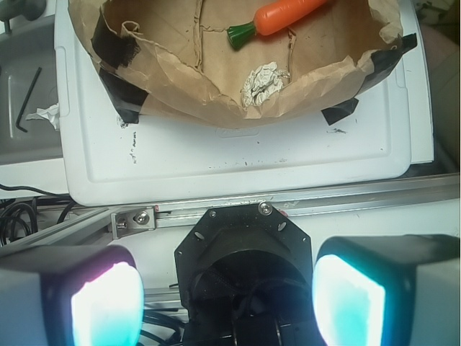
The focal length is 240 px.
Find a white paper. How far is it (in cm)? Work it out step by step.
Location: (262, 83)
Opposite edges: (241, 99), (279, 70)
Size in pixels = √((279 - 241)² + (99 - 70)²) = 48 px
True size ≈ 5.6 cm
Distance = focal length × true size / size in pixels = 240 × 5.6 / 48 = 28.0 cm
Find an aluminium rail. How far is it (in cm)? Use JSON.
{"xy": [345, 198], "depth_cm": 29.0}
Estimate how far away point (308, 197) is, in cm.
29.1
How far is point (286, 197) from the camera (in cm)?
29.2
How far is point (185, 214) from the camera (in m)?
0.298
